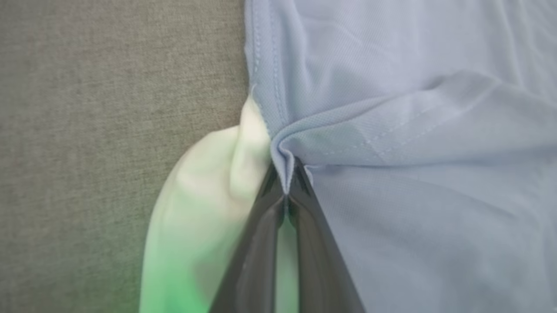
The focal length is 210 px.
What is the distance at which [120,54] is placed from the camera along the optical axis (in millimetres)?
83

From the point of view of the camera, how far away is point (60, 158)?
0.074 m

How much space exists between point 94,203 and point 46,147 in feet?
0.091

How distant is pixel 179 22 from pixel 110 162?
64 millimetres

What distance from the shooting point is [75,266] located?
0.070 m

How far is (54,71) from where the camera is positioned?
77mm

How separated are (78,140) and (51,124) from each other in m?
0.012

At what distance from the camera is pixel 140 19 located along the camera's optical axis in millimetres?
86

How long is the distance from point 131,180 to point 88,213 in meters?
0.018

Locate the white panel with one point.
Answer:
(196, 209)

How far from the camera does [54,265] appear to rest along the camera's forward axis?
69 mm

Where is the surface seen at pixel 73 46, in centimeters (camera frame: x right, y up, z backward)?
(-8.2, 4.1, -8.0)

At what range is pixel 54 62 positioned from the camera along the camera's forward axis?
7.8cm

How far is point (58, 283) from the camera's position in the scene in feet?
0.225

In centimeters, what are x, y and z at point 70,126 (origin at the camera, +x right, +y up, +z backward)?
(-7.7, 0.8, -7.6)
